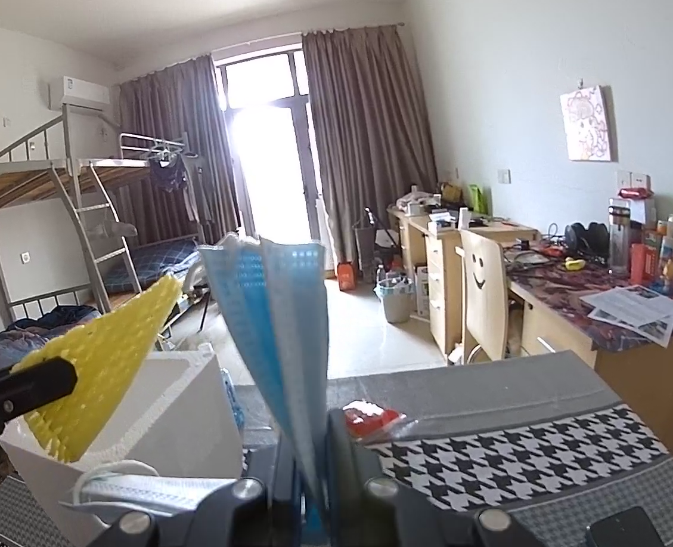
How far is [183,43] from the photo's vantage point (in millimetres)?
3294

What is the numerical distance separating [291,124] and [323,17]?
1.332 m

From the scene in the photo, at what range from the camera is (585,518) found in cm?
23.2

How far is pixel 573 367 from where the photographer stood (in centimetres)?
49.6

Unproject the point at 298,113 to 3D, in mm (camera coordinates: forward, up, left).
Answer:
(3697, 1749, 385)

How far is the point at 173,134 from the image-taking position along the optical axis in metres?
3.525

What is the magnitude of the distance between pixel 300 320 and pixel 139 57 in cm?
472.4

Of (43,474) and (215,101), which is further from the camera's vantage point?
(215,101)

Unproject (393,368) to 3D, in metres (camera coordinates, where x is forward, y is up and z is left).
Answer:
(2.061, -0.548, -0.334)

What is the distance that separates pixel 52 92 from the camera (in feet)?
7.630

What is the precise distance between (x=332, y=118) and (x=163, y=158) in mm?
1733

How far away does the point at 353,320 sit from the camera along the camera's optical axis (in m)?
2.837

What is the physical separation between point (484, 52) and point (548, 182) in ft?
3.298

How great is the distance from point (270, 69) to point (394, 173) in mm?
1811

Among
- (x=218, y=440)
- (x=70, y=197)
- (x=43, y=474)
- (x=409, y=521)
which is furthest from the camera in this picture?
(x=70, y=197)

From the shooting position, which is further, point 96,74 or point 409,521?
point 96,74

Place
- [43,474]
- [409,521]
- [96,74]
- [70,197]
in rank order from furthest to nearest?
[96,74]
[70,197]
[43,474]
[409,521]

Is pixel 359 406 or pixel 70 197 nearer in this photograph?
pixel 359 406

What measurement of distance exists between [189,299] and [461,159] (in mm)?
2743

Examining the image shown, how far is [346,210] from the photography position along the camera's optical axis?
375.0 cm

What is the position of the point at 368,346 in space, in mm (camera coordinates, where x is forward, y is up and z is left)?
(2380, -477, -215)

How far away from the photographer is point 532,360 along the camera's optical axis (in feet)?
1.766

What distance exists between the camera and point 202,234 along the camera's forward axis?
367.6 cm
